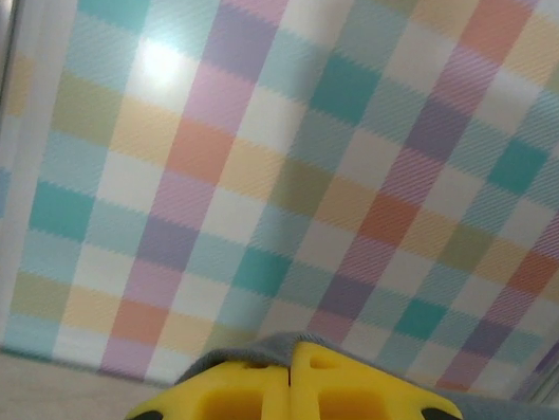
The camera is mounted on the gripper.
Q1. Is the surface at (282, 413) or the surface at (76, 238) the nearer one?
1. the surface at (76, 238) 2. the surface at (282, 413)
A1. 2

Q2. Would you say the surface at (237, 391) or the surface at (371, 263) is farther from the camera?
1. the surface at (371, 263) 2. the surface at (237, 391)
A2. 1

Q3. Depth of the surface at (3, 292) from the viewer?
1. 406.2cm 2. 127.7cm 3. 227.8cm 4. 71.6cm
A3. 4

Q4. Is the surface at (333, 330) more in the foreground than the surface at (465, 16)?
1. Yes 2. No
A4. 2

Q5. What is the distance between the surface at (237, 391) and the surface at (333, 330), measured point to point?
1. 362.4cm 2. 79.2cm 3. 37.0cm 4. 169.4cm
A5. 2

